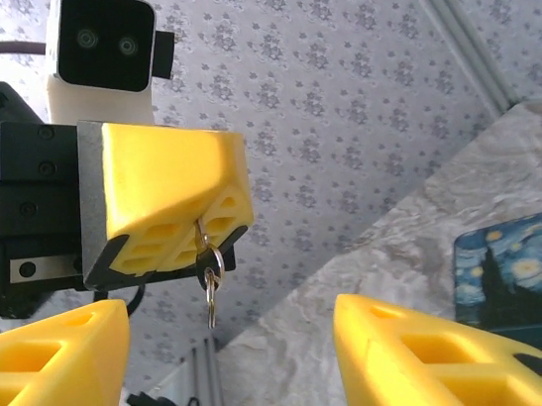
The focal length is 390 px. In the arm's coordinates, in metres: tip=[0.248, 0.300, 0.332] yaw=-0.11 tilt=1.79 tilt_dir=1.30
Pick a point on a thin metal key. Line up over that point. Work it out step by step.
Thin metal key: at (210, 264)
Going straight down, the gripper lands: below the picture
Error right in the picture ≈ -0.002 m
Error up in the picture ≈ 0.021 m
Picture right, in the arm's axes = (cos(yaw), sin(yaw)) = (cos(-0.11), sin(-0.11)) = (0.994, -0.110)
Picture up, in the arm's axes = (-sin(yaw), cos(yaw)) = (0.110, 0.994)
Move = error right · picture right + error up · picture up = -0.002 · (0.994, -0.110) + 0.021 · (0.110, 0.994) = (0.000, 0.021) m
New position = tip + move = (0.248, 0.300) + (0.000, 0.021) = (0.248, 0.321) m
Distance to move = √(0.000² + 0.021²) = 0.021 m
Lined up already (within 0.02 m)? 0.021 ≥ 0.02, so no
